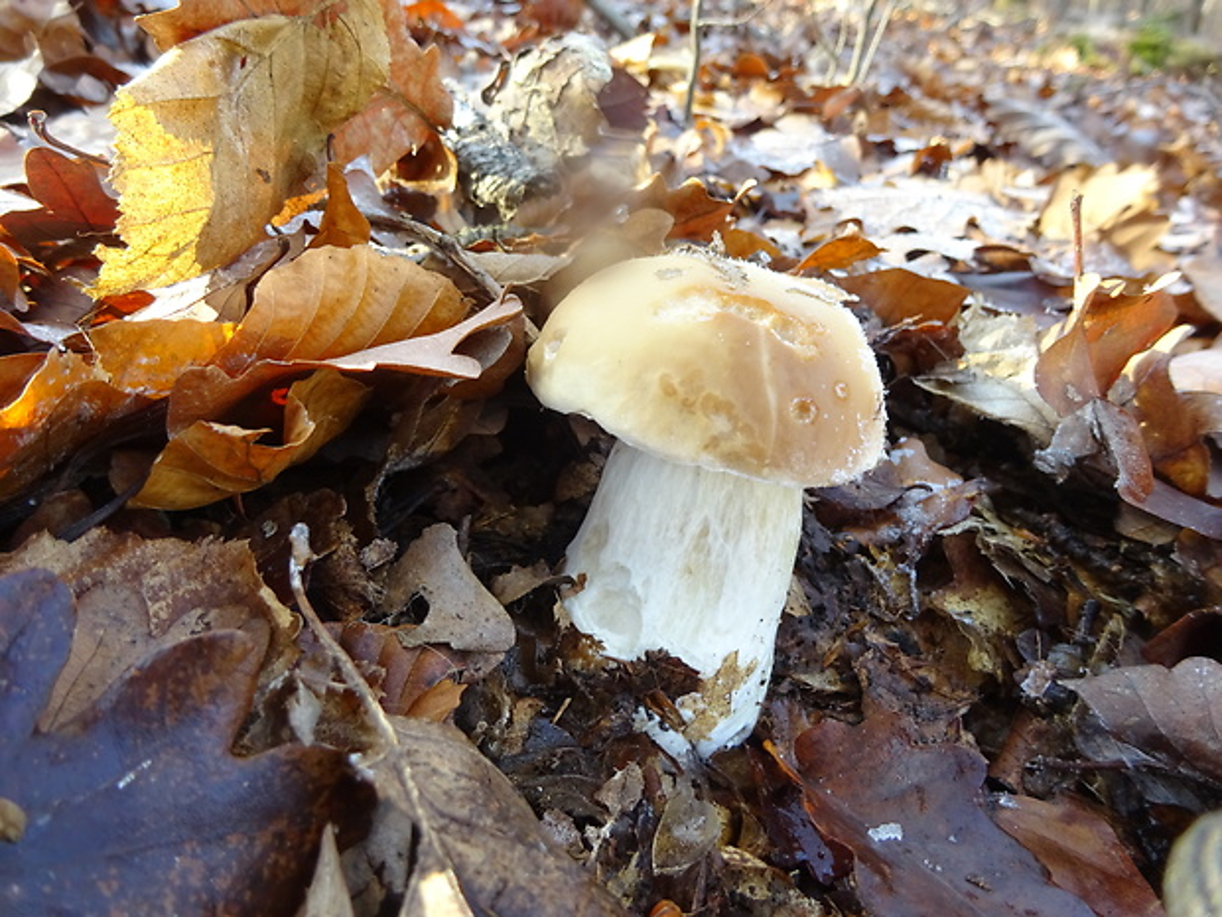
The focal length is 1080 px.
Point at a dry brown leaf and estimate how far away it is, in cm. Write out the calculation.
Position in the image: (339, 308)
Endpoints: (217, 353), (452, 284)
Size in pixels = √((452 - 217)² + (353 - 284)²) = 245 px
Actual size ≈ 4.8 cm
Depth = focal length × actual size / size in pixels = 1080 × 4.8 / 245 = 21.2 cm
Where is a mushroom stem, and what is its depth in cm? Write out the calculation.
Position in the image: (690, 580)
Endpoints: (623, 442), (746, 734)
Size in pixels = √((746 - 623)² + (734 - 442)²) = 317 px
Actual size ≈ 7.5 cm
Depth = focal length × actual size / size in pixels = 1080 × 7.5 / 317 = 25.6 cm
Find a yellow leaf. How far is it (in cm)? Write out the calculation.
Position in the image: (243, 448)
Endpoints: (133, 503), (367, 389)
Size in pixels = √((367 - 133)² + (503 - 389)²) = 260 px
Actual size ≈ 5.0 cm
Depth = focal length × actual size / size in pixels = 1080 × 5.0 / 260 = 20.8 cm
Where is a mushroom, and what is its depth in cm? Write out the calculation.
Position in the image: (704, 458)
Endpoints: (696, 750), (716, 257)
Size in pixels = √((716 - 696)² + (750 - 257)²) = 493 px
Actual size ≈ 10.6 cm
Depth = focal length × actual size / size in pixels = 1080 × 10.6 / 493 = 23.2 cm
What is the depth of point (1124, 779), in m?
0.254
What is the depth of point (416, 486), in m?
0.260
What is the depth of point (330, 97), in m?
0.254
